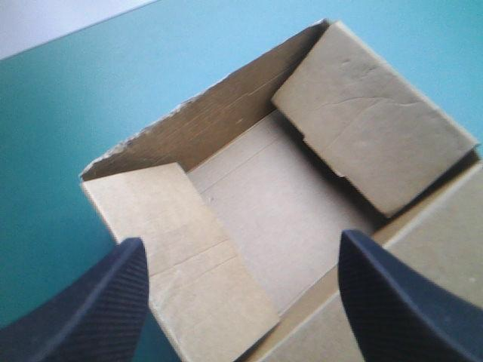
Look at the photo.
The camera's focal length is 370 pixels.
**Question:** How far are the gripper fingertips from the box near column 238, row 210? (Unit: centimeters) Digits only.
**Answer:** 28.4

